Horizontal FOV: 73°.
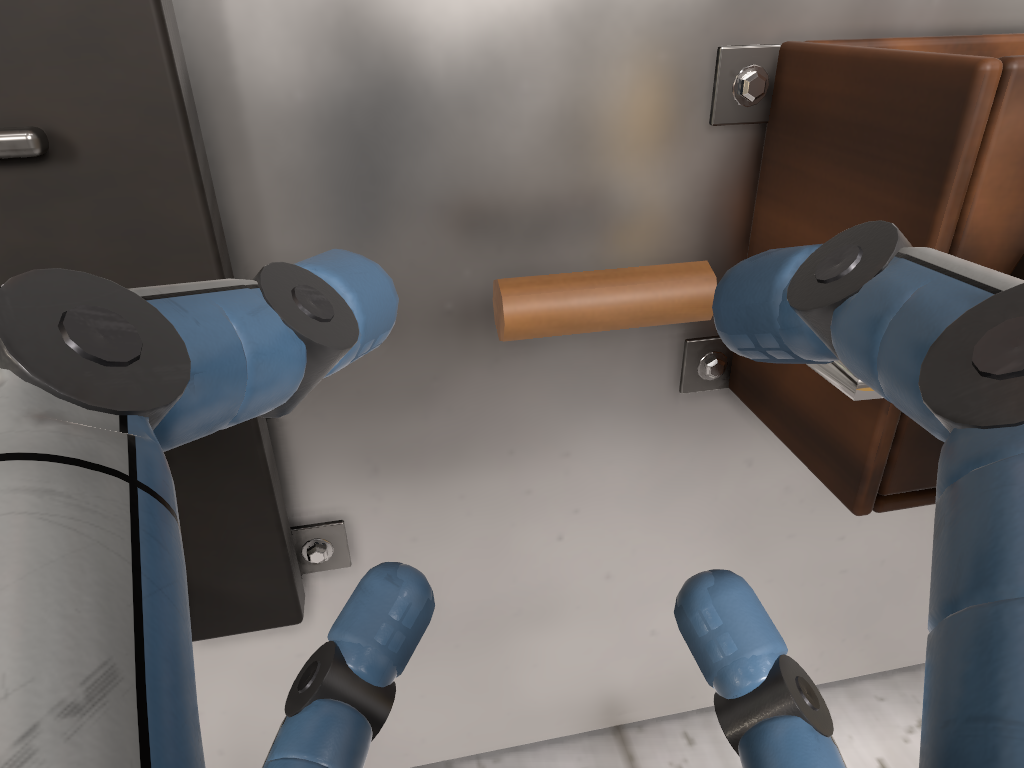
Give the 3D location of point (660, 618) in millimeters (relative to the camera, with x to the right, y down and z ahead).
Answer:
(87, 137, 404)

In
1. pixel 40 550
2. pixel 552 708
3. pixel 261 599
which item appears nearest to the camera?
pixel 40 550

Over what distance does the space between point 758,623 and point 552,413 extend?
186 millimetres

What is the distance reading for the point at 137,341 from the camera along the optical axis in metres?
0.067

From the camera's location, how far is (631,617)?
1.306 feet

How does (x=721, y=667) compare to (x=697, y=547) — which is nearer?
(x=721, y=667)

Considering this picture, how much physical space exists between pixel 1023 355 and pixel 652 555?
333 millimetres

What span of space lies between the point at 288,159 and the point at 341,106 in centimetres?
2.7

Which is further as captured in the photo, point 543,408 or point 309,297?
point 543,408

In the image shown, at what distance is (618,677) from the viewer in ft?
1.383

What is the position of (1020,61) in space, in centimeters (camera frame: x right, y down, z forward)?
(13.1, -8.3, 17.8)

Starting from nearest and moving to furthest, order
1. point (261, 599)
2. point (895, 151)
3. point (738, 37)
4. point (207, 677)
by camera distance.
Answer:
point (895, 151) < point (738, 37) < point (261, 599) < point (207, 677)

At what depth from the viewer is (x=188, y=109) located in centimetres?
22.0

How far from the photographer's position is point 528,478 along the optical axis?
1.101 ft

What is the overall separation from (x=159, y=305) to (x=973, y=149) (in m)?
0.205

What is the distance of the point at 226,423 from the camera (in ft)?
0.271

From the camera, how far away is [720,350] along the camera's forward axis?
319 mm

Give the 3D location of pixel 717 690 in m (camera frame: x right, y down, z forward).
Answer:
(0.042, 0.062, 0.141)

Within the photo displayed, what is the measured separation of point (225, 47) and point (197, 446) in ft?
0.474

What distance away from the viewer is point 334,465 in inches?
12.22

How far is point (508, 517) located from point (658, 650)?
149 mm

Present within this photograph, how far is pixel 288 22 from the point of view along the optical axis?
0.227 m

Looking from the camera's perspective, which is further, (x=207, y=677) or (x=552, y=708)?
(x=552, y=708)
